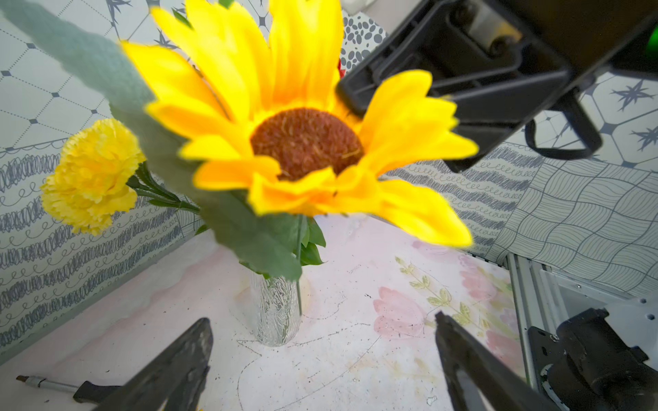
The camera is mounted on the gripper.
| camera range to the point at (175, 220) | 21.7 inches |
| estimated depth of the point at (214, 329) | 15.7 inches |
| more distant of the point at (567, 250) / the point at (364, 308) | the point at (567, 250) |
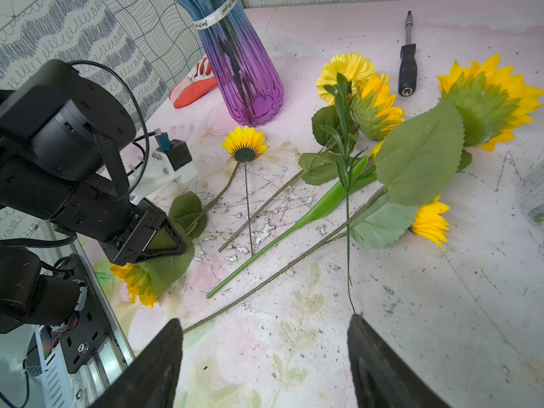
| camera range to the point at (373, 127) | 11.1 inches |
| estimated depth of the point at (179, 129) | 19.7 inches |
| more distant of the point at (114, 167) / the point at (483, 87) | the point at (483, 87) |
